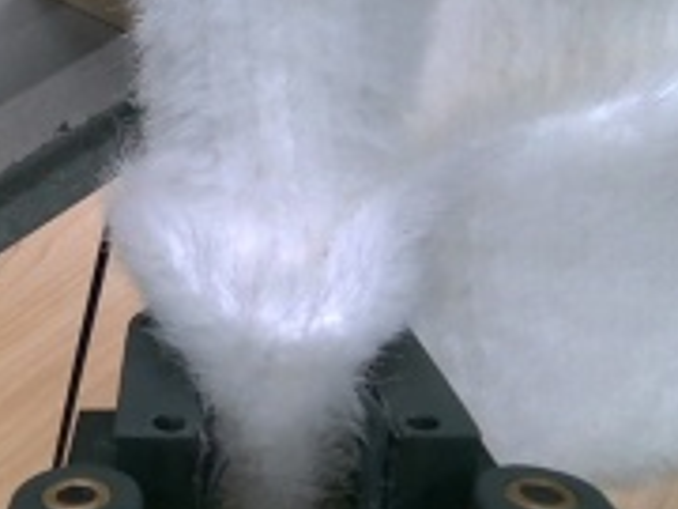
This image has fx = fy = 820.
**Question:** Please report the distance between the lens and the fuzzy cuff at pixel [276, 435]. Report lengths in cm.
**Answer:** Around 8.8 cm

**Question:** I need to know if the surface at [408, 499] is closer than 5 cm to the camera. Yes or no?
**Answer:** No

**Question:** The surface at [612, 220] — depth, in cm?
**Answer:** Around 13.8 cm

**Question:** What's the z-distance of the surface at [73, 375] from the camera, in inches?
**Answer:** Around 15.8 in

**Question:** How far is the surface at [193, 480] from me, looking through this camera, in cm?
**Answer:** Around 7.6 cm

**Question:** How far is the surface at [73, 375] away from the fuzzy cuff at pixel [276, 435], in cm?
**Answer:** Around 34.0 cm

